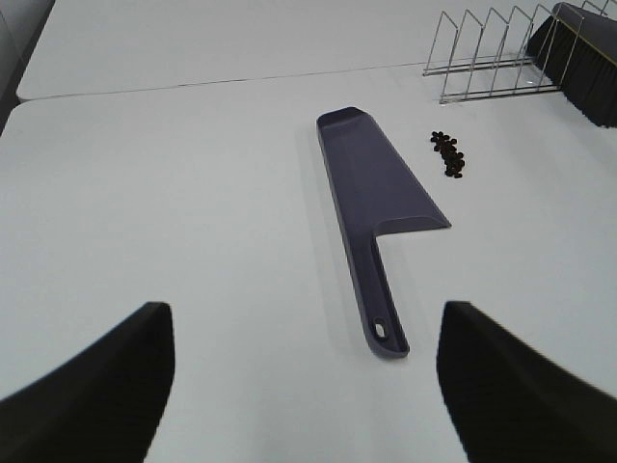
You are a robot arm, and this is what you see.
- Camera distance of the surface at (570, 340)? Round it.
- 15in
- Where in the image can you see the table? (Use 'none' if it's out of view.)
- (146, 192)
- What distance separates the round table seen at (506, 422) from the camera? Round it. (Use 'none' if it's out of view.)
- none
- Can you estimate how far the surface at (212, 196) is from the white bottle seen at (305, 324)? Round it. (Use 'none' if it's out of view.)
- none
